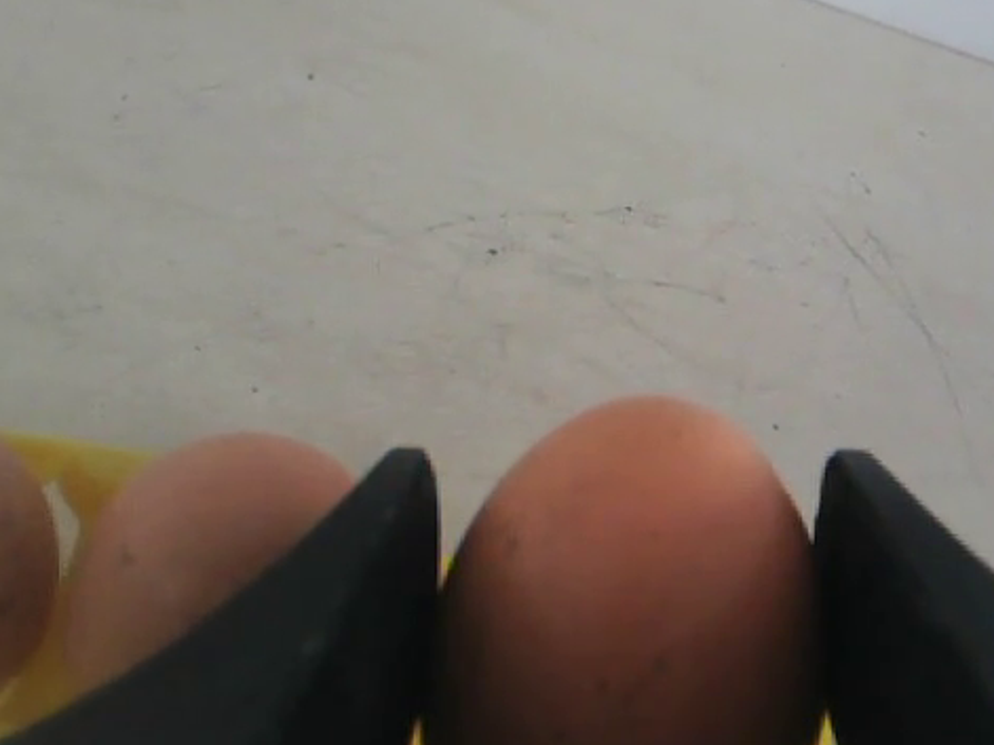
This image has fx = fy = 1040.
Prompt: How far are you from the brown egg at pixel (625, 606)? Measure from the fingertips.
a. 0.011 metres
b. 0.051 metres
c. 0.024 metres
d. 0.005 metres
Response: c

